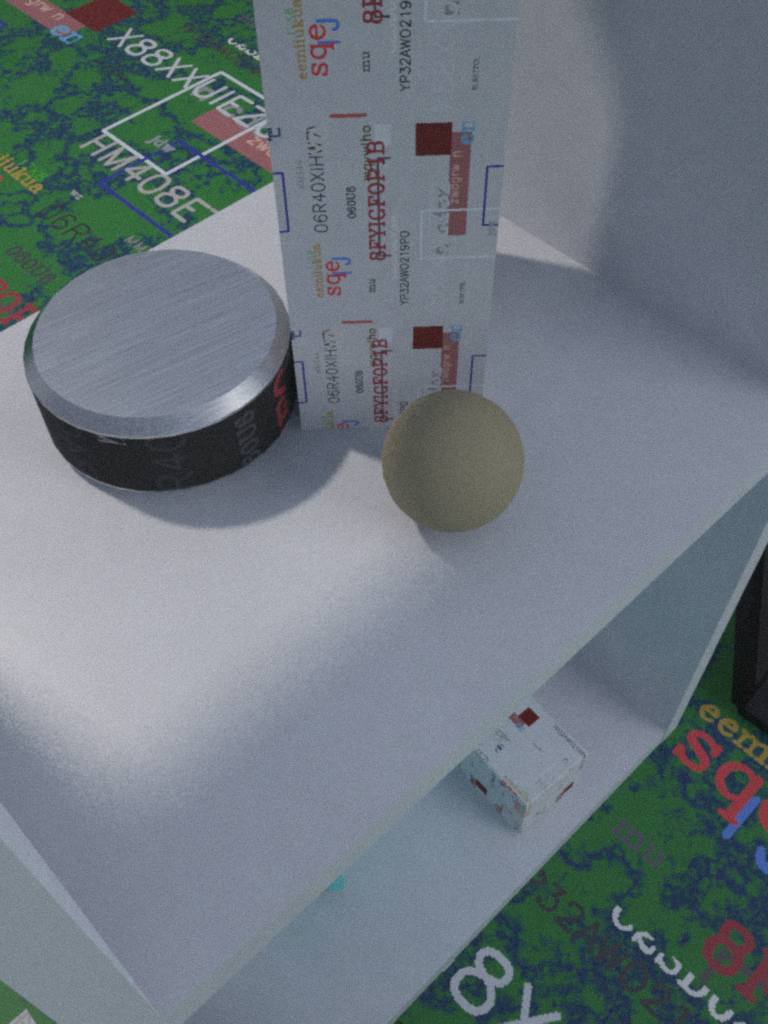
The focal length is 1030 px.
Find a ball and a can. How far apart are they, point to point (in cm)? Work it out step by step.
Ball: at (453, 461), depth: about 28.8 cm
Can: at (163, 370), depth: about 31.5 cm
Offset in the image plane: about 9.2 cm
Depth offset = 31.5 - 28.8 = 2.7 cm
Distance = sqrt(offset in the image plane^2 + depth offset^2) = sqrt(9.2^2 + 2.7^2) = 9.6 cm
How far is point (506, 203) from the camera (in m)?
0.408
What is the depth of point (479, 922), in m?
0.496
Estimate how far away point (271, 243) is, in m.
0.406
